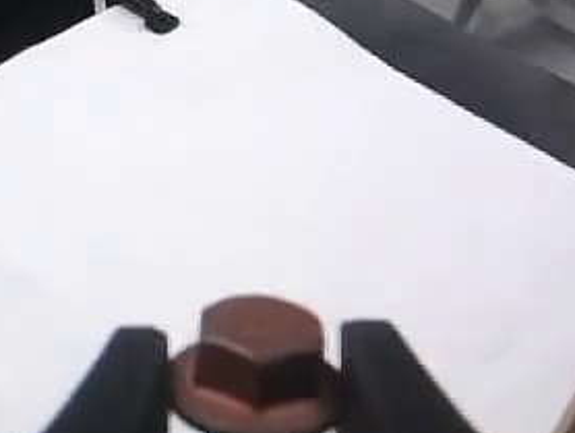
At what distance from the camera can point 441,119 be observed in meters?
0.66

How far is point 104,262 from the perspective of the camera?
1.922ft

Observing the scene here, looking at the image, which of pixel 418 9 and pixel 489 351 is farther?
pixel 418 9

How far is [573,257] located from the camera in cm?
57.1

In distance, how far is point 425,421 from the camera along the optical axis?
9.5 cm

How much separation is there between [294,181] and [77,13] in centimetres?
69.7

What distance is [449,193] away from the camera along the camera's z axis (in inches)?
24.03

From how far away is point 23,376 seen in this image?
53.5 centimetres

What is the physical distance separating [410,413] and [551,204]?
0.52 metres

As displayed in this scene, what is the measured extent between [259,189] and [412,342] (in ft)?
0.46

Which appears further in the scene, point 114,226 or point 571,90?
point 571,90

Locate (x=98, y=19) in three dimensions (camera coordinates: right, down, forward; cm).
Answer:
(-14.3, -14.8, 74.8)

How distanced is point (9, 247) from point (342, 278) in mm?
197

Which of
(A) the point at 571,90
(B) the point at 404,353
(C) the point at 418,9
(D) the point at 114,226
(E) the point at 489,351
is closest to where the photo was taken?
(B) the point at 404,353

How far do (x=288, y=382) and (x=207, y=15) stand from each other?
2.153 feet

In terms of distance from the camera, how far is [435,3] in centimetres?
186.1

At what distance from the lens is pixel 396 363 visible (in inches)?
4.23

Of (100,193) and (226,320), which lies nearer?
(226,320)

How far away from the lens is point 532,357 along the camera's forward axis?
0.53m

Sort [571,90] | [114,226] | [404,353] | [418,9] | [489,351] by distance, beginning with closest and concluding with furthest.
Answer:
[404,353], [489,351], [114,226], [571,90], [418,9]

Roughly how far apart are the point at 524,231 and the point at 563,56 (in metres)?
1.27

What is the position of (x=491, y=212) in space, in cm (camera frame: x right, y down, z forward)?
(11.9, -0.3, 59.8)

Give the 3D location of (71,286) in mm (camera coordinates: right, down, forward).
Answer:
(-122, 39, 574)
